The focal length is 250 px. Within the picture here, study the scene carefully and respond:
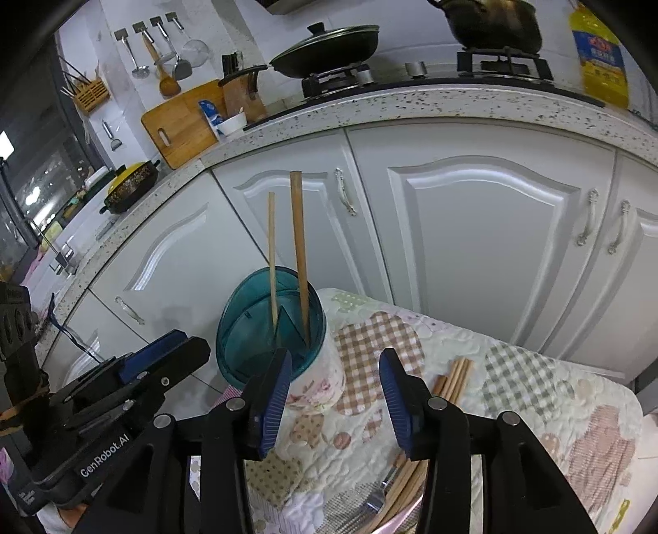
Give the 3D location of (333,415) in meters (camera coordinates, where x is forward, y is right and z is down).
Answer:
(0.274, 0.002, 0.147)

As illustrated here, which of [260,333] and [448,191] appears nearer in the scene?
[260,333]

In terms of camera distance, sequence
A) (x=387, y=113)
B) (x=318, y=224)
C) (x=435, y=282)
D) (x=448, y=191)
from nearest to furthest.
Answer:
(x=387, y=113)
(x=448, y=191)
(x=435, y=282)
(x=318, y=224)

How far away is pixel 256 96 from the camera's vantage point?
733 millimetres

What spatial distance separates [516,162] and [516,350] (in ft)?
0.839

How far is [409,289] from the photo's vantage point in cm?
60.7

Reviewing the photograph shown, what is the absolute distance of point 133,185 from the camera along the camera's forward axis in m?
0.630

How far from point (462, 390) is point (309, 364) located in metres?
0.173

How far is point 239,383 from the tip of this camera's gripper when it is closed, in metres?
0.125

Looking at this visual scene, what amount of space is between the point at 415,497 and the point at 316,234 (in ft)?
1.882

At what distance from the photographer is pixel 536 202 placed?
0.273 metres

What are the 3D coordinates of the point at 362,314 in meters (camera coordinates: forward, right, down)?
(0.357, 0.044, 0.033)

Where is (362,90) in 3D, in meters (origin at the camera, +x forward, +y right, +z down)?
(0.330, 0.053, -0.345)

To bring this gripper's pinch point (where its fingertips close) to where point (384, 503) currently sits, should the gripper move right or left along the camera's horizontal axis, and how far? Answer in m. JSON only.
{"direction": "right", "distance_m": 0.052}

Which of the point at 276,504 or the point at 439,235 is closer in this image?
the point at 276,504

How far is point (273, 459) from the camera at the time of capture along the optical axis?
0.252 m

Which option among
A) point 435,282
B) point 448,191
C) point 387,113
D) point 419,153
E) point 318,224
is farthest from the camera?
point 318,224

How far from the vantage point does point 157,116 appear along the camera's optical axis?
1.919ft

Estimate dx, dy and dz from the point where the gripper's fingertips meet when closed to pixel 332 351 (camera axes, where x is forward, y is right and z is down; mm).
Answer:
(108, -1, 21)

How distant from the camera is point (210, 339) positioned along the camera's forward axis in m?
0.731

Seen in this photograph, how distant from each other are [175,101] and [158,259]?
65.4 cm

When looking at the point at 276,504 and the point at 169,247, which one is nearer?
the point at 276,504

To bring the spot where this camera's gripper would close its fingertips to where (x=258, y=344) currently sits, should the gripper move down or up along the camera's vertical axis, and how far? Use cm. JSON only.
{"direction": "down", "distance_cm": 2.4}

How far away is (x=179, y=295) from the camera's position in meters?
0.618

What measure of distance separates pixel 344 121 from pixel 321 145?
0.087 m

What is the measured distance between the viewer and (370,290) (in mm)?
693

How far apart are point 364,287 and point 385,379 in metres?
0.595
